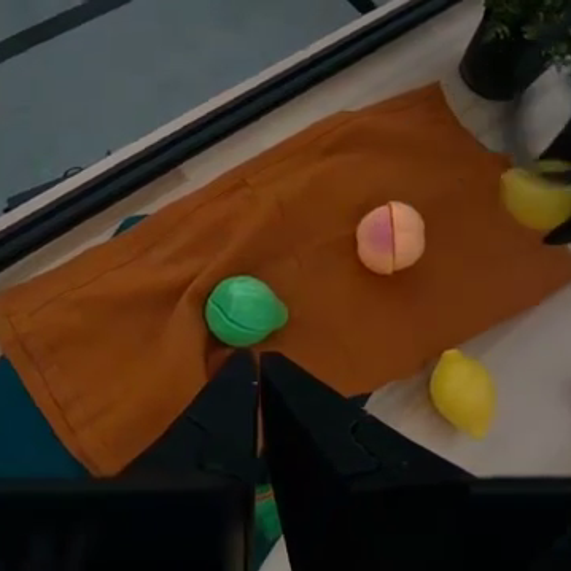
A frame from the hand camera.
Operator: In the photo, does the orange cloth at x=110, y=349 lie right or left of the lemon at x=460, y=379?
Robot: Left.
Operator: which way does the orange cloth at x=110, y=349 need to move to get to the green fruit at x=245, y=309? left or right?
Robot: Right.
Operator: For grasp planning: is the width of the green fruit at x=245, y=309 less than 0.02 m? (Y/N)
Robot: N.
